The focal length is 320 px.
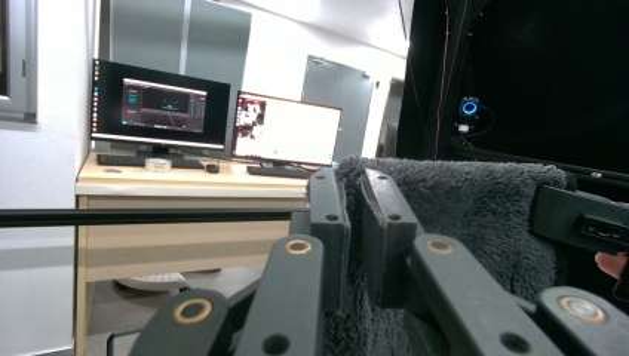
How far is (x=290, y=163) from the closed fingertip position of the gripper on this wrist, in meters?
1.756

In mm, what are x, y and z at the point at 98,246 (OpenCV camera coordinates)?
(-809, 262, 1201)

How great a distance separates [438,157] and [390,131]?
1.132 meters

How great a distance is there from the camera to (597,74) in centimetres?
108.4

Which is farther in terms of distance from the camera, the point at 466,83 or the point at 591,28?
the point at 466,83

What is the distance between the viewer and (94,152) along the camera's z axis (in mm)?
1421

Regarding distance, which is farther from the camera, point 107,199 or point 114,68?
point 114,68

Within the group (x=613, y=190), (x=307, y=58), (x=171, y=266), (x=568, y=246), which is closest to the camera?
(x=568, y=246)

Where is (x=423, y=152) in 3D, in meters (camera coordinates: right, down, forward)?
(0.510, -0.118, 1.487)

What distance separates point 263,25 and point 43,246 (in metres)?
3.464

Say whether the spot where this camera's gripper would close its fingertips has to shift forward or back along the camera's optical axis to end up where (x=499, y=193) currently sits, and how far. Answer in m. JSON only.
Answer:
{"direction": "forward", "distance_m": 0.042}

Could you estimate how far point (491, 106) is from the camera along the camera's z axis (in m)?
1.388

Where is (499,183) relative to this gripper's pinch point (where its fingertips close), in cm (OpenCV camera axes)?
(7.9, -0.4, 4.2)

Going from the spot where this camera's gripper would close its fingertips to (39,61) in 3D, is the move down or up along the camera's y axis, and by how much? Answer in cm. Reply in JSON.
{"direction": "up", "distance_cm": 36.2}

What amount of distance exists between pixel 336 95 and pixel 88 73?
11.757 ft

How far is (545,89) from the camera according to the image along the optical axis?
1213 millimetres

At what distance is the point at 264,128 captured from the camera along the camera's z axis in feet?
5.769

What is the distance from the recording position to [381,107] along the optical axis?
5033 mm

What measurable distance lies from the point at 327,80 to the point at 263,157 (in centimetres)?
299.8

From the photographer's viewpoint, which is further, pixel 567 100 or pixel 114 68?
pixel 114 68

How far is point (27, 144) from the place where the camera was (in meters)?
0.998

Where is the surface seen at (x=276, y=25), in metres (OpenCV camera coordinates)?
(-0.451, -1.862, 3.931)

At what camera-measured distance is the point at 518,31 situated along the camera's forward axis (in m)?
1.286

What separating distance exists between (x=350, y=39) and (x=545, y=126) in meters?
3.732

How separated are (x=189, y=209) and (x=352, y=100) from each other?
404.7 centimetres

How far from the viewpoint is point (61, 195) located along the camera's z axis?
1071mm

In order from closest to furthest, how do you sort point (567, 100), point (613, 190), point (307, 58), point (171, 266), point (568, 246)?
point (568, 246)
point (613, 190)
point (567, 100)
point (171, 266)
point (307, 58)
